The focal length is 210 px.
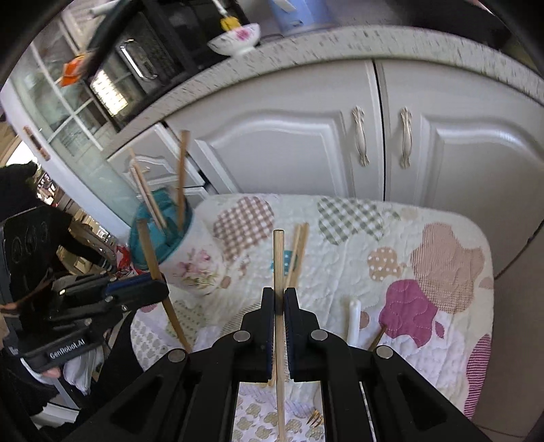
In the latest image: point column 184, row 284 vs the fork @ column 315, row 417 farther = Point column 184, row 284.
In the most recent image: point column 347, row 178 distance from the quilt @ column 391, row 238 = 160 millimetres.
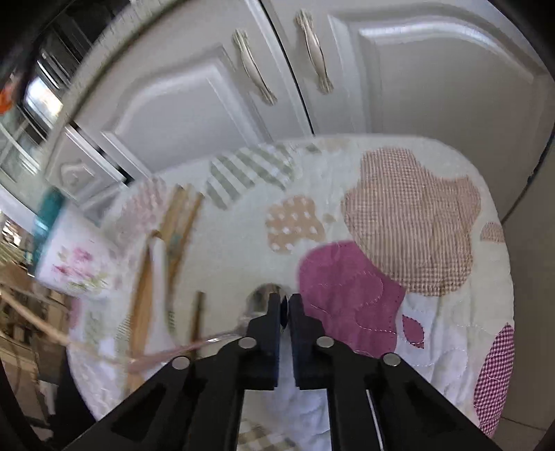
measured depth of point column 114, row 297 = 203 millimetres.
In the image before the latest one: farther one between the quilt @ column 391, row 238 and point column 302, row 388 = The quilt @ column 391, row 238.
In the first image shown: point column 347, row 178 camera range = 366 millimetres.
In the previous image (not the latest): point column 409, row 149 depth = 249 millimetres.
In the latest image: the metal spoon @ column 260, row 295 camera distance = 145 millimetres.
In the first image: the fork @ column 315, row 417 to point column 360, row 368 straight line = 184 millimetres.
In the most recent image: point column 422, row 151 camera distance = 150 millimetres.
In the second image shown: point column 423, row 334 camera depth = 97 millimetres.
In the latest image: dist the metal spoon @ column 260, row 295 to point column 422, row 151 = 187 millimetres.
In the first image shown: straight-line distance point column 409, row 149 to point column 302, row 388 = 357 millimetres.
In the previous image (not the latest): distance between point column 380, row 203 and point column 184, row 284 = 314 millimetres.
